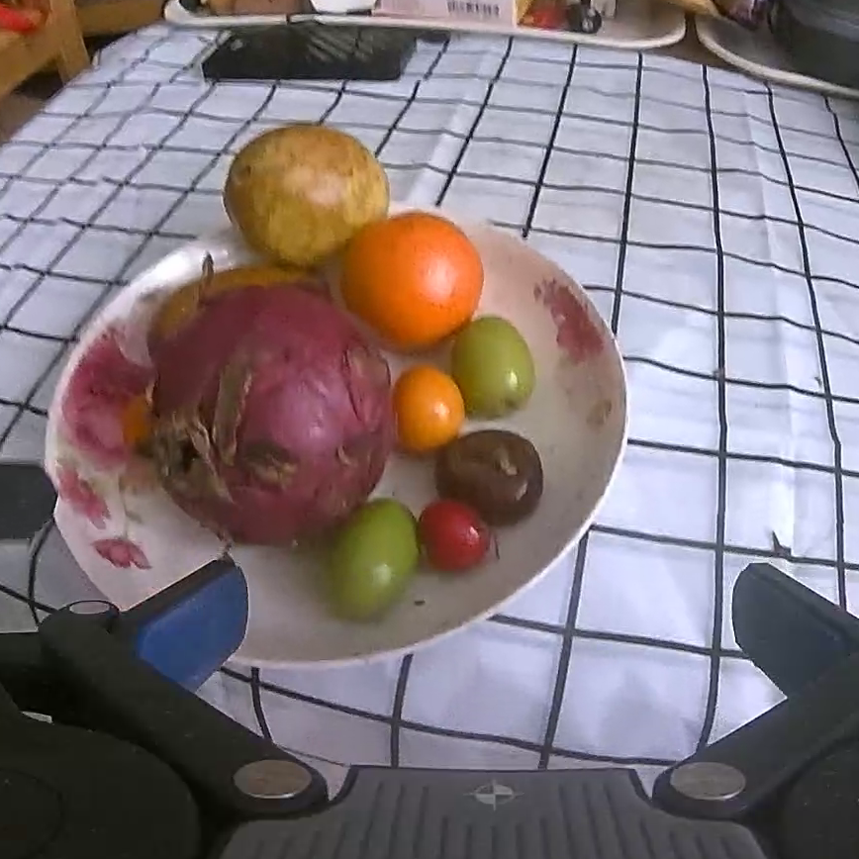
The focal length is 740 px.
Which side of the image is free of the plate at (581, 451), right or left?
left

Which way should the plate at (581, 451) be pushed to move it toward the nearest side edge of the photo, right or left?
right

